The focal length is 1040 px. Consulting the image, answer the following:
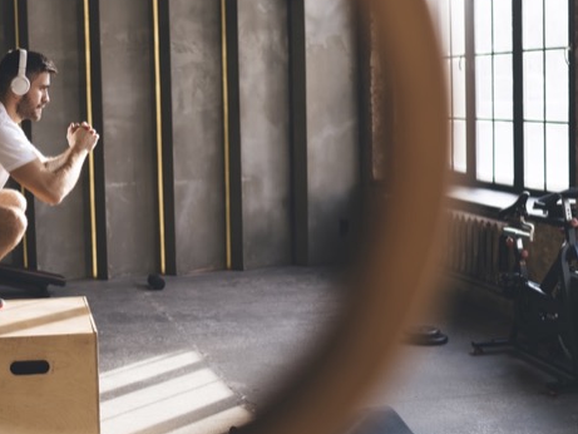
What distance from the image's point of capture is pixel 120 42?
7.33 meters

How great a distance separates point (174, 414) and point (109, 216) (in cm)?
334

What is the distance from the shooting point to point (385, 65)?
1248 mm

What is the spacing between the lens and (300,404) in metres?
1.37

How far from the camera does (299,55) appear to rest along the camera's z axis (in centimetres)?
768

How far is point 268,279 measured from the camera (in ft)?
24.1

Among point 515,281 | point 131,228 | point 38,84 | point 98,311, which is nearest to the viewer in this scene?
point 38,84

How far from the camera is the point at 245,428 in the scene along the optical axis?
1411 millimetres

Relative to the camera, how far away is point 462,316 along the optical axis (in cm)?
622

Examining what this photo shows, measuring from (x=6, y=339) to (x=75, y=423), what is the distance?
1.14 feet

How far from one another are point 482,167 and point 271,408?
226 inches

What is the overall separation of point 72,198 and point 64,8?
1358 mm

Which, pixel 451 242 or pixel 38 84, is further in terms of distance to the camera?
pixel 451 242

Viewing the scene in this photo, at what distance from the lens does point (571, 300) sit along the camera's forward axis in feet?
15.4

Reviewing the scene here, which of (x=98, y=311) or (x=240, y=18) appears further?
(x=240, y=18)

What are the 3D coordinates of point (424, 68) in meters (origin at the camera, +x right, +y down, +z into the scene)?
(0.16, -0.17, 1.21)

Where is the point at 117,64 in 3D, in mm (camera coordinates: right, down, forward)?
(-1227, -1090, 7327)

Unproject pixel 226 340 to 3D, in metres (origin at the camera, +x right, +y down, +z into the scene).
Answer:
(-0.34, 0.66, 5.56)

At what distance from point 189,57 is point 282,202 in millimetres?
1292

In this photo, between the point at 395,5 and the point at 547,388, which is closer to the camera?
the point at 395,5

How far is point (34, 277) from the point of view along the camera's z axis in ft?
21.9

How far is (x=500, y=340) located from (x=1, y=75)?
10.0 ft

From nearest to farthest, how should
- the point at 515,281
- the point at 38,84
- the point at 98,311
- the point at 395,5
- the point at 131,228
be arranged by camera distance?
the point at 395,5, the point at 38,84, the point at 515,281, the point at 98,311, the point at 131,228
